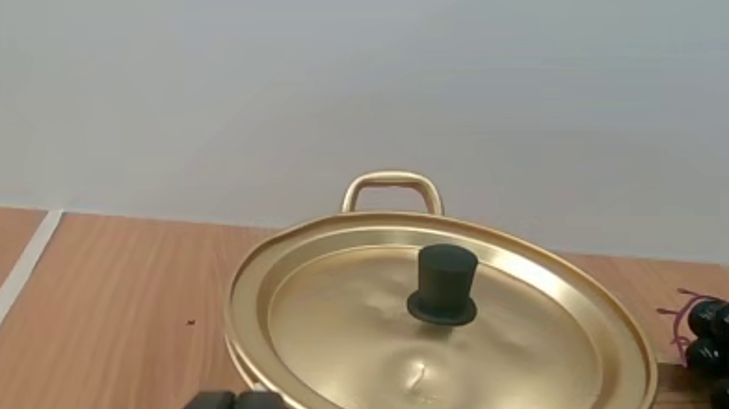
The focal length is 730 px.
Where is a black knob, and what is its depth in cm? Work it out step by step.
Location: (443, 283)
Opposite edges: (442, 244), (442, 324)
Span in the image = 324 - 244 = 80 px
Real span ~ 3.1 cm
Depth = focal length * real span / span in the image = 730 * 3.1 / 80 = 28.3 cm
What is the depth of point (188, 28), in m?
0.432
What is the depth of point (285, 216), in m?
0.495
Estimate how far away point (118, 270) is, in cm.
43.3
